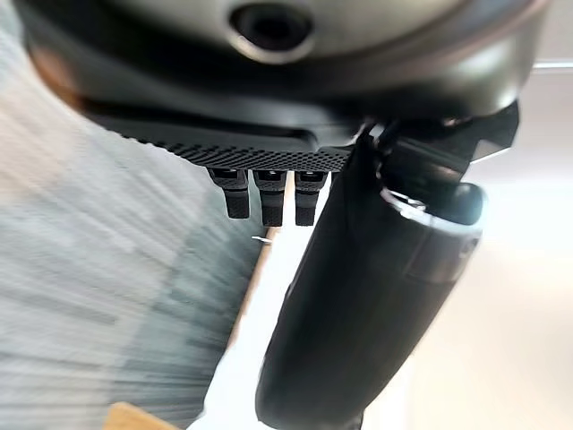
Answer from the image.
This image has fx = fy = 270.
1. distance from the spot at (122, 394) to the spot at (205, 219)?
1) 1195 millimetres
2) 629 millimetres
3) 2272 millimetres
2)
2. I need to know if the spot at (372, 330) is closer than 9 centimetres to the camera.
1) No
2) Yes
2)
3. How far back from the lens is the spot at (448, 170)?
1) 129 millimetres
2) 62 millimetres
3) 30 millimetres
2)
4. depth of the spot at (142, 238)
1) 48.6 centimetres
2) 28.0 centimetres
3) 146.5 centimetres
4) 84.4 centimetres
4)
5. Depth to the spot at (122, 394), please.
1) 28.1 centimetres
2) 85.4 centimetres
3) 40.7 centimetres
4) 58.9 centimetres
2)
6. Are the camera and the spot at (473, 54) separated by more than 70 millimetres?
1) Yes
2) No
2)
